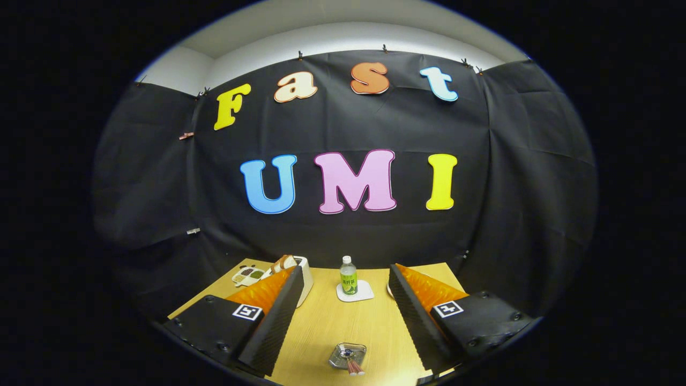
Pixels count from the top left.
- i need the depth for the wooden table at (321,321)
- 0.461 m
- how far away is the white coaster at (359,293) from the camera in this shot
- 0.605 m
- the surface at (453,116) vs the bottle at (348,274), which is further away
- the surface at (453,116)
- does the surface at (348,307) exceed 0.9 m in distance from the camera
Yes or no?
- no
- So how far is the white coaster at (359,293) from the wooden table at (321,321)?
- 0.206 m
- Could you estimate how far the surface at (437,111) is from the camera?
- 0.748 m
